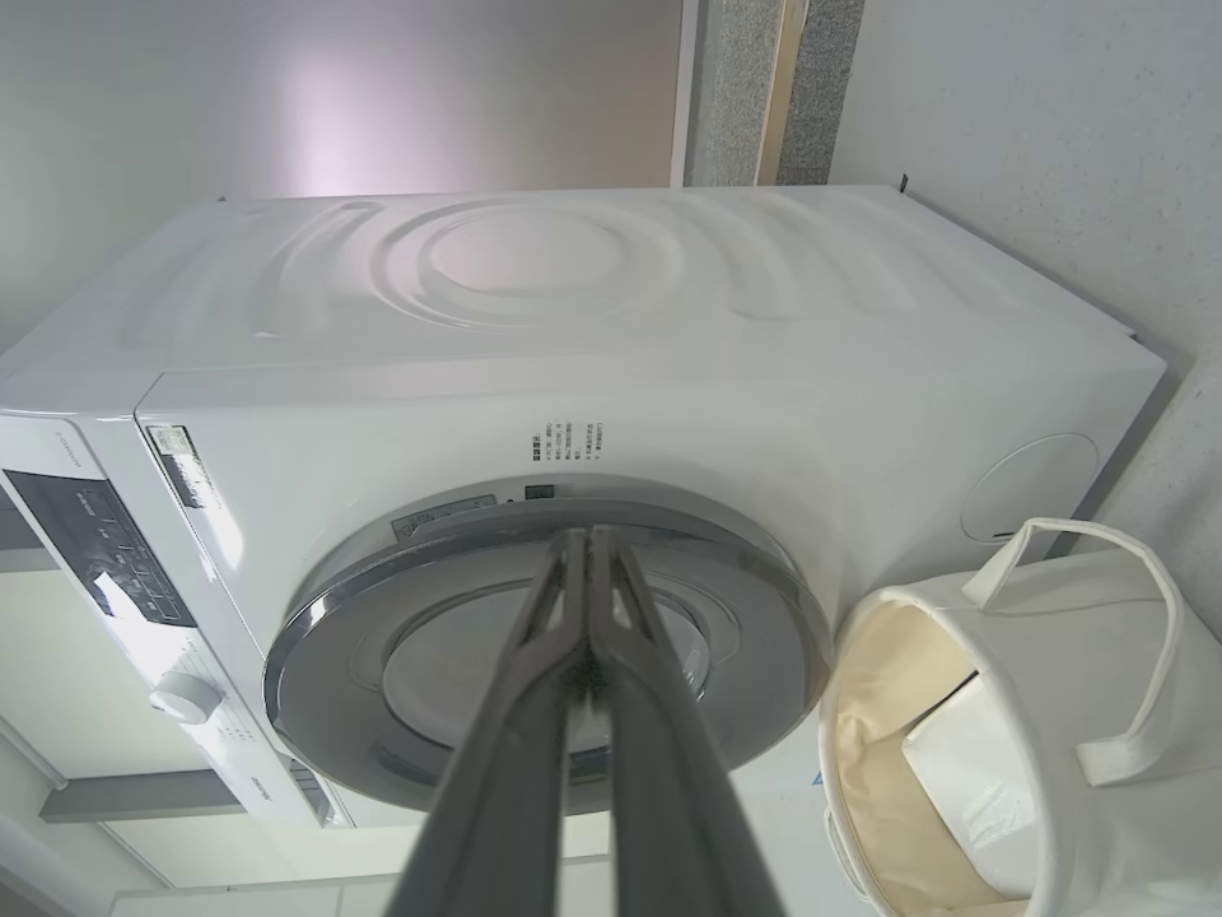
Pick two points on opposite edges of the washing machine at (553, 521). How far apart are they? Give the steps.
Physical size ≈ 81.6 cm
Opposite edges: (36, 529), (1070, 514)
Apparent size = √((1070 - 36)² + (529 - 514)²) = 1034 px
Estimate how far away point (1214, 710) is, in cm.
38.4
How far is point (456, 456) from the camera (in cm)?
42.4
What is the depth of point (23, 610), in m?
1.48
